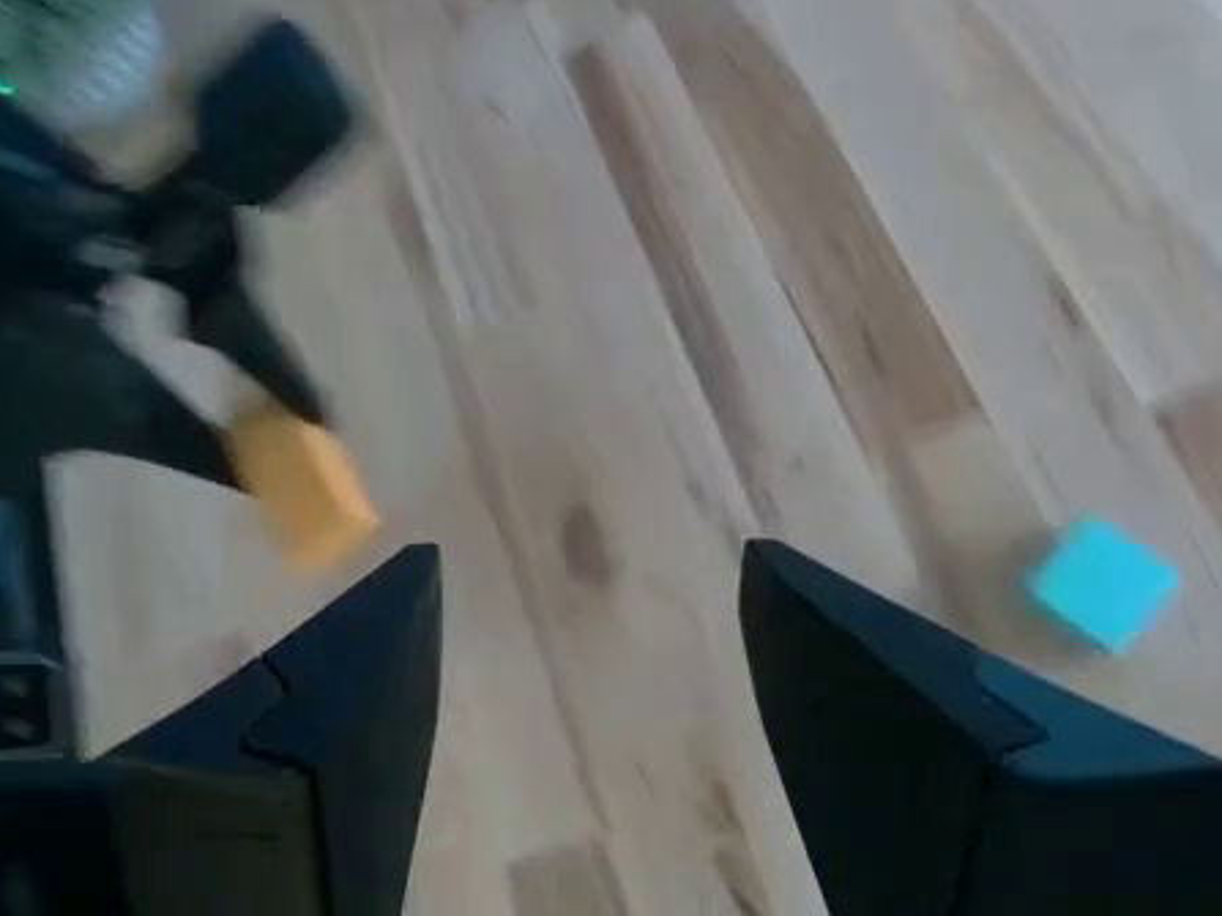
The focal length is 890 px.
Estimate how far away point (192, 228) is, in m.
0.24
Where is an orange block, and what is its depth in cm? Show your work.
Location: (291, 460)
Edge pixels: (261, 504), (348, 454)
Span in pixels = √((348 − 261)² + (504 − 454)²) = 100 px
Physical span ≈ 3.2 cm
Depth = focal length × physical span / span in pixels = 890 × 3.2 / 100 = 28.5 cm
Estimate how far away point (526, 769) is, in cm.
33.2
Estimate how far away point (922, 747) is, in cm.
6.6
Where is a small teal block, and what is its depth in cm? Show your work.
Location: (1105, 583)
Edge pixels: (1074, 626), (1130, 539)
Span in pixels = √((1130 − 1074)² + (626 − 539)²) = 103 px
Physical span ≈ 3.2 cm
Depth = focal length × physical span / span in pixels = 890 × 3.2 / 103 = 27.7 cm
